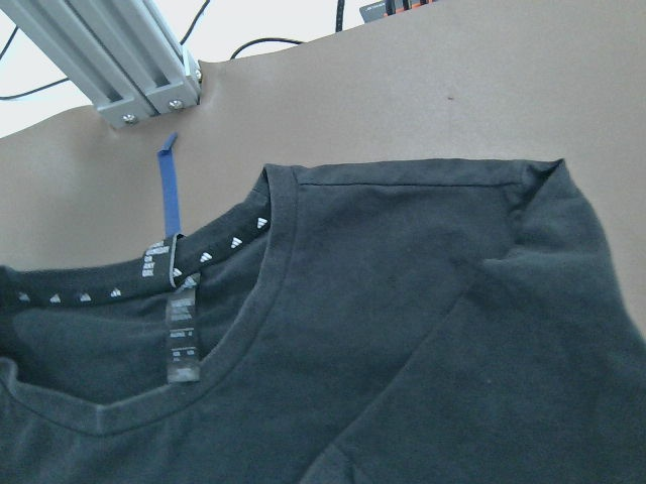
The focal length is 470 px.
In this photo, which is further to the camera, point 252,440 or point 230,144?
point 230,144

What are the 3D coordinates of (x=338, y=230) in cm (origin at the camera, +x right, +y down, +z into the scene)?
(0.8, -0.6, 25.9)

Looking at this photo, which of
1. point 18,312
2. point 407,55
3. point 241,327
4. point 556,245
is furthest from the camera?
point 407,55

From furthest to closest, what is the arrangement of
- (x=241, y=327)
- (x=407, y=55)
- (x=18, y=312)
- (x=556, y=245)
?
(x=407, y=55) → (x=18, y=312) → (x=241, y=327) → (x=556, y=245)

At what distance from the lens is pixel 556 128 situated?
268 mm

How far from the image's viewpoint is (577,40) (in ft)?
0.939

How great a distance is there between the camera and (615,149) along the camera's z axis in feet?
0.843

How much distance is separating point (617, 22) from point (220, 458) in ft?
1.117

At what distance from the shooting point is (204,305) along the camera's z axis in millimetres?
257

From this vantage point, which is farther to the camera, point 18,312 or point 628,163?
point 18,312

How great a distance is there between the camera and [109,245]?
0.956ft

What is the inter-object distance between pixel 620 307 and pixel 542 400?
2.07 inches

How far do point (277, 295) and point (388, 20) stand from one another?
0.204 meters

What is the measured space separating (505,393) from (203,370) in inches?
5.83

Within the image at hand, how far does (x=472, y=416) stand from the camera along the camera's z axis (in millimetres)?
213

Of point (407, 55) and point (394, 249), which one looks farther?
point (407, 55)

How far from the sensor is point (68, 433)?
24.4 cm

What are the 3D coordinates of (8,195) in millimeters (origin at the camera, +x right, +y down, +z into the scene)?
(-217, -31, 320)

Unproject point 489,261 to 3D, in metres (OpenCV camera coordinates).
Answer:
(0.081, 0.010, 0.230)

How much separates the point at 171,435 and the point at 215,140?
17.8cm

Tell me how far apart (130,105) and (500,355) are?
0.866ft

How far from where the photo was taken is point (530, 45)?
29.1 centimetres

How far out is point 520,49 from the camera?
291mm
